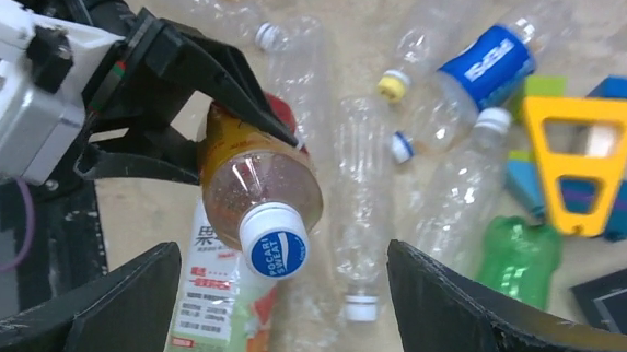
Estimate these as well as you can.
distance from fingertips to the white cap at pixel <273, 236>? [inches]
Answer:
Roughly 1.4 inches.
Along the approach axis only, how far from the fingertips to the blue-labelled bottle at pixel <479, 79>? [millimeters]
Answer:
Roughly 277 millimeters.
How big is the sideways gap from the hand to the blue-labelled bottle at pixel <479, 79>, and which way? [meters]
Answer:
Right: 0.191 meters.
